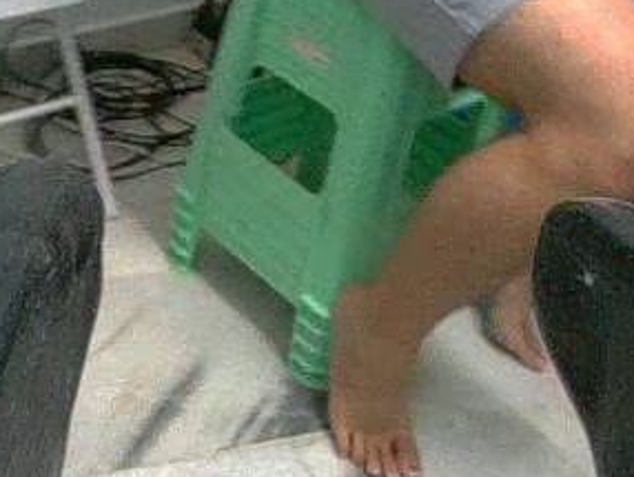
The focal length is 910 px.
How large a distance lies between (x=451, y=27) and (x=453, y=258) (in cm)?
21.9

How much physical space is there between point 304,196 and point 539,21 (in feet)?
1.249

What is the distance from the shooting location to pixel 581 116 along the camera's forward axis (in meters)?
0.757

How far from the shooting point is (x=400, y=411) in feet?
3.454

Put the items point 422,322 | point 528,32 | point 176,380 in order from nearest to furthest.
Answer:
point 528,32 → point 422,322 → point 176,380

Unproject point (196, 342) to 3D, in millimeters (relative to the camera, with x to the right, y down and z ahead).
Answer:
(-157, 134, 1171)

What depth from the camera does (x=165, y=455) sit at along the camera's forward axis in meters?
1.039

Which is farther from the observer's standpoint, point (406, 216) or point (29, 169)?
point (406, 216)

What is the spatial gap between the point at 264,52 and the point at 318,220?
207mm

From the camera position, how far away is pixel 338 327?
1034 mm

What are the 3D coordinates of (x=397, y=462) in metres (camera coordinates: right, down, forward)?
(0.092, 0.257, 1.068)

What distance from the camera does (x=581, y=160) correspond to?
30.38 inches

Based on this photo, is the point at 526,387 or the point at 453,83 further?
the point at 526,387

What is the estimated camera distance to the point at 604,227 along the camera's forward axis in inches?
3.61

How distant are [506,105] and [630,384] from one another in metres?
0.760

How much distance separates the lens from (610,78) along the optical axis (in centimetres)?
74.5

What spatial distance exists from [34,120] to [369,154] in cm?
70.3

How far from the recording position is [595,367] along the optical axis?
0.093 m

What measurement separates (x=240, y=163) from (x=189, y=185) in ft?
0.390

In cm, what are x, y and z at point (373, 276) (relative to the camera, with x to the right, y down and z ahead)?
(6.6, 4.3, 107.5)

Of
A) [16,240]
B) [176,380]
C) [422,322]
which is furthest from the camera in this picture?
[176,380]

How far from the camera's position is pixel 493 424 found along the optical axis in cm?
117.6
